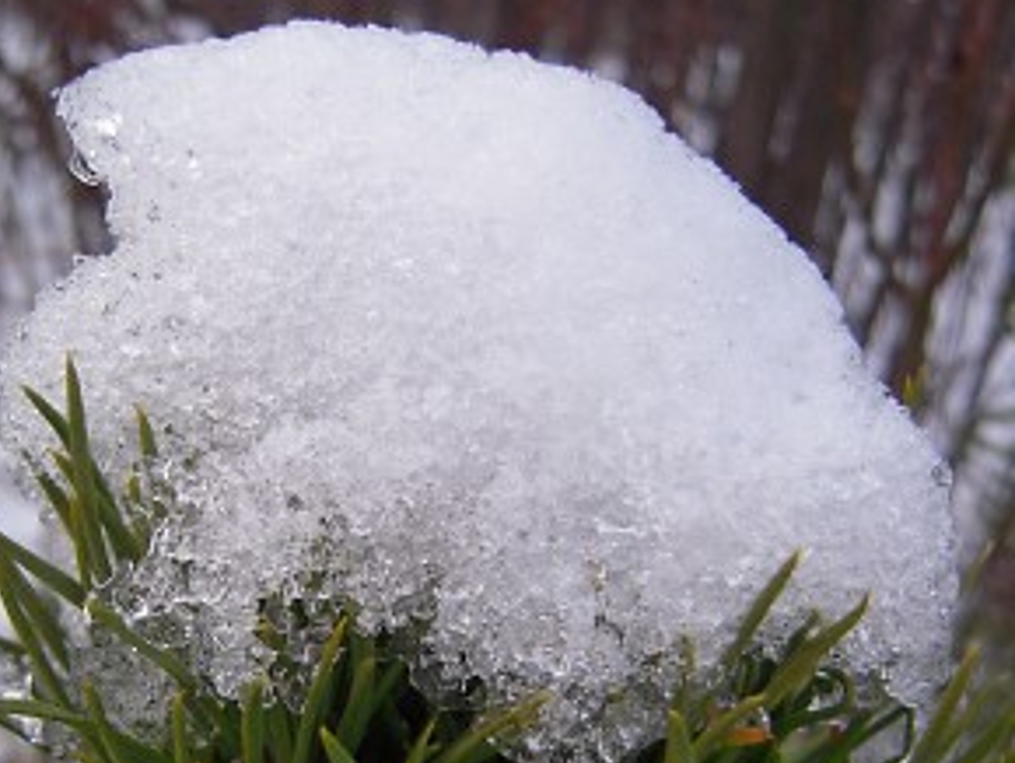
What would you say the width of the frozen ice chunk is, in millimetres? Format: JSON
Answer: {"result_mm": 85}
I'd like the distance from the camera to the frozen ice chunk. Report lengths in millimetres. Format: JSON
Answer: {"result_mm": 200}
